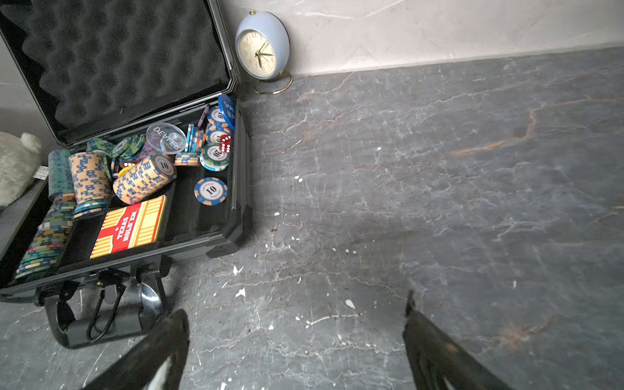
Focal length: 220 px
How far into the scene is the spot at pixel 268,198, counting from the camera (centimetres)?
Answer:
28.3
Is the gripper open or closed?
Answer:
The gripper is open.
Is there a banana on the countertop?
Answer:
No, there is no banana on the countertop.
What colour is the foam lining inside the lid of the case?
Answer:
The foam lining is dark grey.
